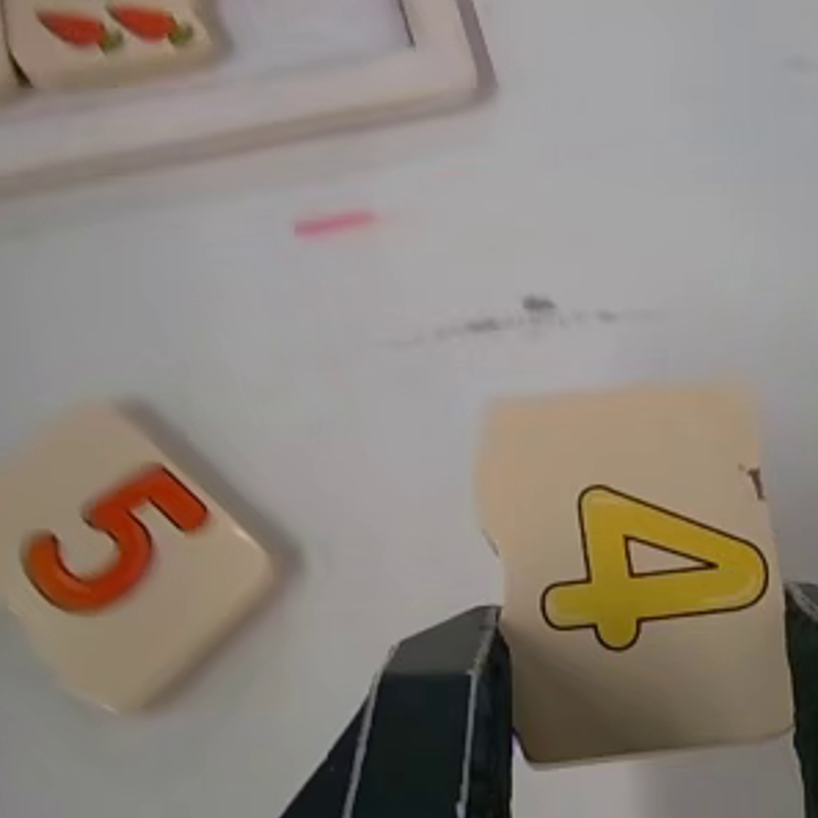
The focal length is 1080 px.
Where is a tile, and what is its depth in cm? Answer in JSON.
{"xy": [626, 516], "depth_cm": 10.2}
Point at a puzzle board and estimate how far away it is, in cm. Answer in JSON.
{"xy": [221, 34], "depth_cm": 15.8}
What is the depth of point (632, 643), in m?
0.098
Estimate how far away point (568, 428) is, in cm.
10.5
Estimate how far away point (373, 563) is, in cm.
13.6
